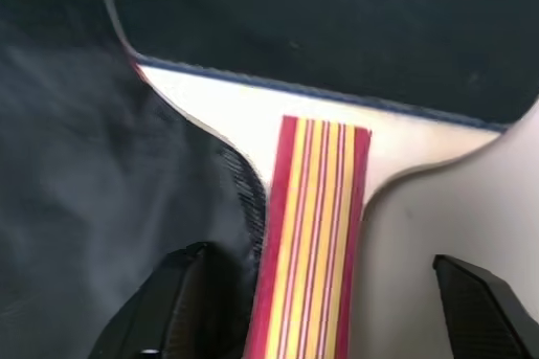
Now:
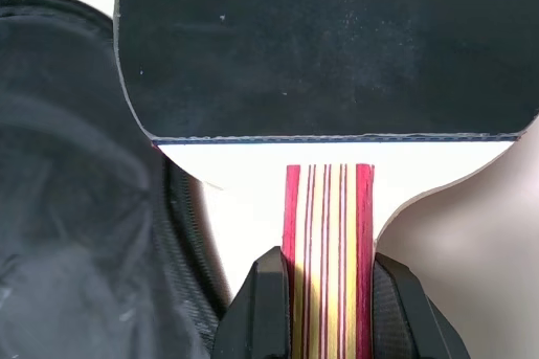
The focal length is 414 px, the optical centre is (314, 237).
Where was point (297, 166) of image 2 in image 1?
moved
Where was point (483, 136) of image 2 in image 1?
moved
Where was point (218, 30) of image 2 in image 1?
out of view
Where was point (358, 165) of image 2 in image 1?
moved
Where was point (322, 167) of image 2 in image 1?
moved
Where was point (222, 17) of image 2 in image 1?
out of view
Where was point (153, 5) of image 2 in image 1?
out of view
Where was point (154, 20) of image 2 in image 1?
out of view
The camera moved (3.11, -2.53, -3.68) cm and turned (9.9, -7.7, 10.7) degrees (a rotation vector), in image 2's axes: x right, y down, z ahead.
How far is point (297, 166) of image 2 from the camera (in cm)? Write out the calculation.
Match in image 1: it moved, so can't triangulate
Depth by eye ≈ 13.0 cm
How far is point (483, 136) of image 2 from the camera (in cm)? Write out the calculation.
Match in image 1: it moved, so can't triangulate
Depth by eye ≈ 12.8 cm
